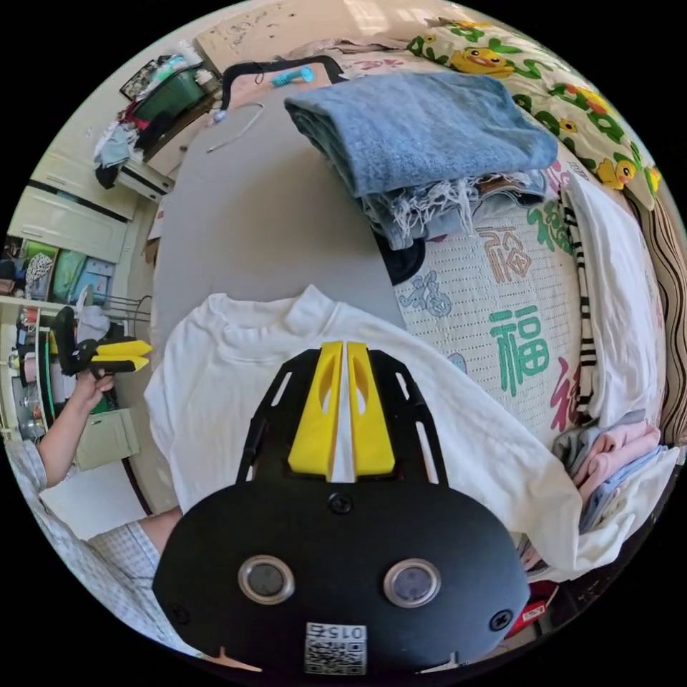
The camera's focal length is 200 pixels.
Camera-to-surface at (288, 335) range?
Seen from the camera, the surface at (288, 335) lies at a depth of 23.2 centimetres.
how much further is the surface at (197, 392) than the surface at (493, 459) from the cam
The additional distance from the camera to the surface at (197, 392), beyond the surface at (493, 459), is 6.3 centimetres.
Along the viewing direction, how far away is the surface at (299, 298)?
From the look of it, the surface at (299, 298) is 22.7 centimetres from the camera.
nearer the camera? the surface at (378, 332) or the surface at (200, 197)
Between the surface at (378, 332) and the surface at (200, 197), the one closer to the camera is the surface at (378, 332).
